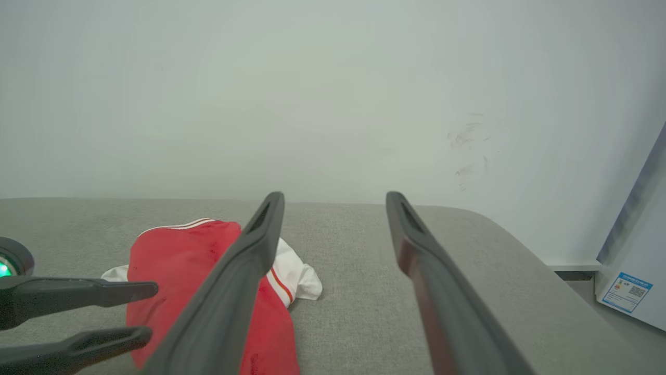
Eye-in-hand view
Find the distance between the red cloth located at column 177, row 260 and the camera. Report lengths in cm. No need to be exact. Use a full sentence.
The red cloth located at column 177, row 260 lies at roughly 26 cm from the camera.

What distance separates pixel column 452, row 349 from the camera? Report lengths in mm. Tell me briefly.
The depth of pixel column 452, row 349 is 55 mm.

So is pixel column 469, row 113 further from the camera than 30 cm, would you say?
yes

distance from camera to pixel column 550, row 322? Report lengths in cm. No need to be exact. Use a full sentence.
The distance between the lens and pixel column 550, row 322 is 27 cm.

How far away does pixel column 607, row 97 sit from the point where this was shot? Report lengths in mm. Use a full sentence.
The distance from the camera to pixel column 607, row 97 is 597 mm.

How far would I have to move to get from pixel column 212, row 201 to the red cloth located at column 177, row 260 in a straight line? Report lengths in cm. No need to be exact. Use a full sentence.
The distance separating pixel column 212, row 201 and the red cloth located at column 177, row 260 is roughly 26 cm.

